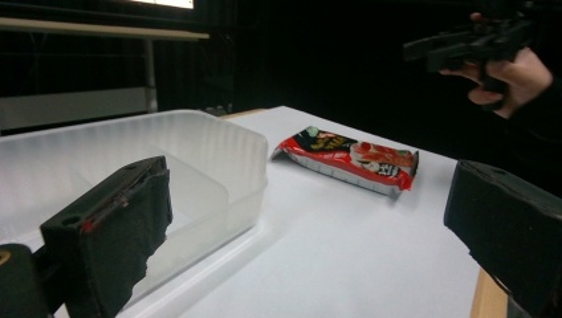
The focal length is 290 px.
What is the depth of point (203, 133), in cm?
34.5
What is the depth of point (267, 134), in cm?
56.8
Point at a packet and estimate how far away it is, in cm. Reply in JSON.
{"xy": [347, 159], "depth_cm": 42.3}
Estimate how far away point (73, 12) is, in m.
0.93
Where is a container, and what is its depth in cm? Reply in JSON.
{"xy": [198, 180], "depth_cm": 27.4}
